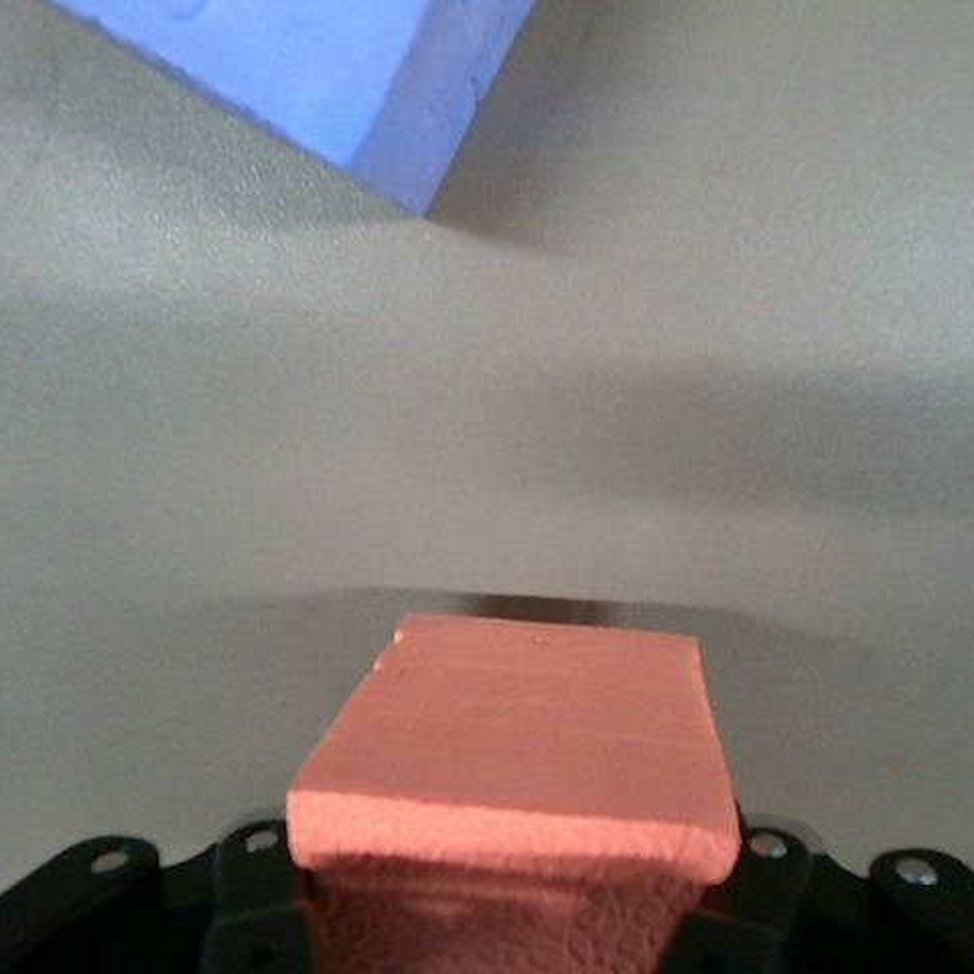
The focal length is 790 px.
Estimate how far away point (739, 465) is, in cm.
18.0
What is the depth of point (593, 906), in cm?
10.2
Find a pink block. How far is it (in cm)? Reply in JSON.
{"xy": [512, 802], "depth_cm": 10.0}
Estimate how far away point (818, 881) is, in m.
0.111
